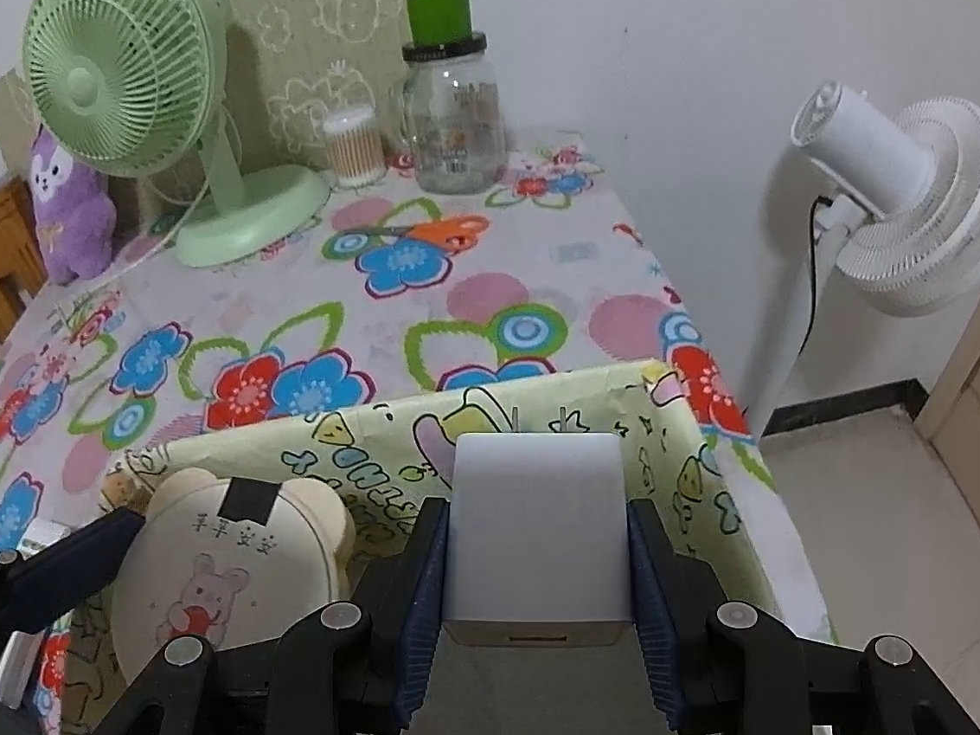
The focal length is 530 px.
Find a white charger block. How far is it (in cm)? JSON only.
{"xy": [539, 507], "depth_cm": 11.1}
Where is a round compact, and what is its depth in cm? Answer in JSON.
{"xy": [227, 563], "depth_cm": 11.6}
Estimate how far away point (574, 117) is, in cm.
55.7
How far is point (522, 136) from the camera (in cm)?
54.6
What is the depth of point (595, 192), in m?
0.443
